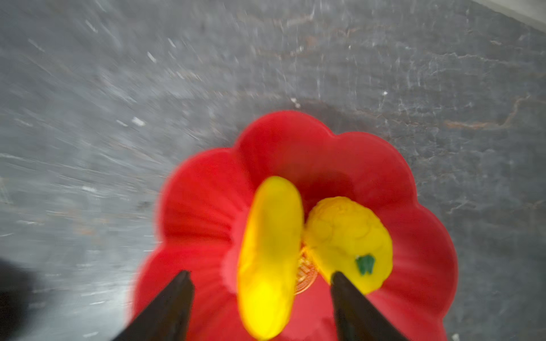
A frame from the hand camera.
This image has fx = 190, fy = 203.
How much approach distance remains between the fingertips and the long yellow oval fruit @ (x=270, y=251)? Use a full sentence. The approach depth from the fingertips to the long yellow oval fruit @ (x=270, y=251) is about 3.6 cm.
how much left or right till im lined up with the long yellow oval fruit @ (x=270, y=251)
Use a full sentence. Taken left-right from the claw, the long yellow oval fruit @ (x=270, y=251) is located 0.6 cm to the right.
